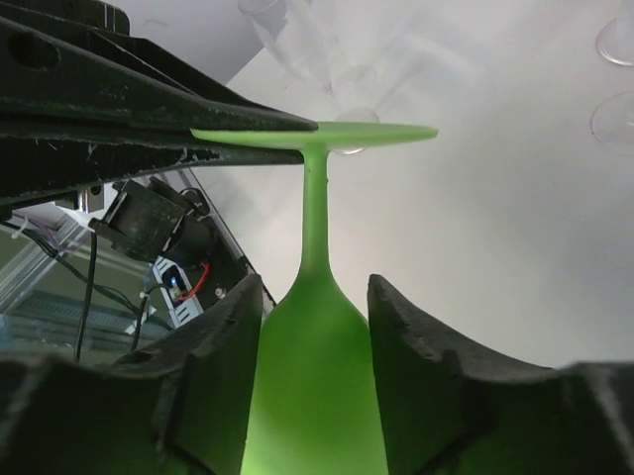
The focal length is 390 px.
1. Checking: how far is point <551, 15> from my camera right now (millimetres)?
approximately 439 mm
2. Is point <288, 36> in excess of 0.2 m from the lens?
yes
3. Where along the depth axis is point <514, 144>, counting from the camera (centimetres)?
approximately 40.0 cm
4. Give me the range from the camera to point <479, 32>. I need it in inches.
approximately 18.6 in
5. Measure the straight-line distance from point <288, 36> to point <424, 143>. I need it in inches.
approximately 7.6 in
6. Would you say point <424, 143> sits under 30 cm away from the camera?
no
